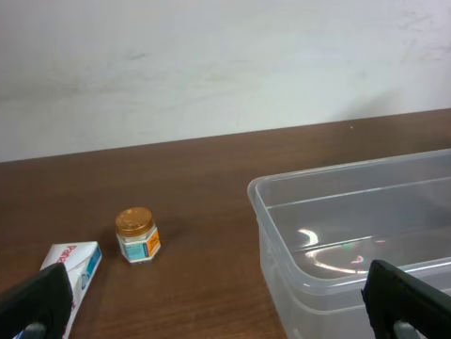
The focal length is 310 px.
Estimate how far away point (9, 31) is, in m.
0.49
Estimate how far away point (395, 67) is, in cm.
63.4
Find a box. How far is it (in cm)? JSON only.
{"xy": [392, 210], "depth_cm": 32.9}
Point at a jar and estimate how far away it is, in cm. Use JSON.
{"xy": [137, 234], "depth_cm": 31.8}
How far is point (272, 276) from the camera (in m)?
0.28
